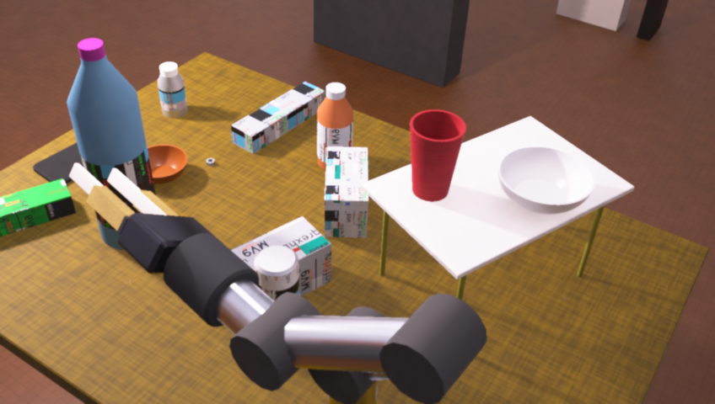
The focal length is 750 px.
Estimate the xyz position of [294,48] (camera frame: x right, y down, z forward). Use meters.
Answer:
(-0.240, -0.588, 2.876)

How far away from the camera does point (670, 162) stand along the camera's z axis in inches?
93.94

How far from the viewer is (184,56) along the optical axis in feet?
9.193

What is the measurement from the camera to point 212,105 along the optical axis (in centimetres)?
139.3

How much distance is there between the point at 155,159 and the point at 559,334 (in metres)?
0.696

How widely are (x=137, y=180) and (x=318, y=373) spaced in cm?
44.2

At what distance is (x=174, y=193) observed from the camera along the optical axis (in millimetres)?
1198

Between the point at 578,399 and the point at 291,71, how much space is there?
2023 mm

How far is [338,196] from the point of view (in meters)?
1.088

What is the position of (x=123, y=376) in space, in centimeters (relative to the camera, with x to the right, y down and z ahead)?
(-28.8, 21.6, 92.7)

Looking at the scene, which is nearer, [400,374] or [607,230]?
[400,374]

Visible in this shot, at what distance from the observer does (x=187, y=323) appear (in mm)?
994

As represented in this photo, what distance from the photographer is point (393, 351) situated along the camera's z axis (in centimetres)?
63.6

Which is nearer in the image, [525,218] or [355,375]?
[355,375]

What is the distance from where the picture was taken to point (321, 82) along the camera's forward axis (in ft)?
8.827

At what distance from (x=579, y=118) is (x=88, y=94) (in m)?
1.966

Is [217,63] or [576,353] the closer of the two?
[576,353]

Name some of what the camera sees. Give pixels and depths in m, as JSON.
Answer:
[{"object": "box", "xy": [346, 193], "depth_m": 1.095}, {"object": "bottle", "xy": [108, 127], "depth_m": 0.959}, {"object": "bowl", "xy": [545, 179], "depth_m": 0.976}]
